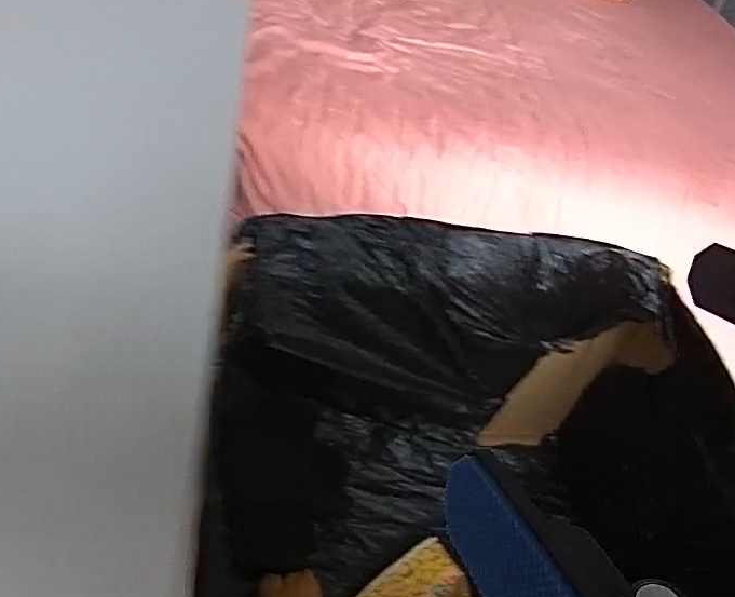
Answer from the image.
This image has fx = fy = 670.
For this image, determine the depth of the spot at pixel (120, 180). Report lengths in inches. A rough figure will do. Depth: 10 in.
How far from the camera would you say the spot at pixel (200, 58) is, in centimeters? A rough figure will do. It's about 35 cm away.
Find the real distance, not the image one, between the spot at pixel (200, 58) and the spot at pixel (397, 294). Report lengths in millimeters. Looks like 191 mm.
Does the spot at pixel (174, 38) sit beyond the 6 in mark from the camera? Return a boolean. true
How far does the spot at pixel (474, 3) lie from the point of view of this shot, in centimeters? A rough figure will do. 127 cm.
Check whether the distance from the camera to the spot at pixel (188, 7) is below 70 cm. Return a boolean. true
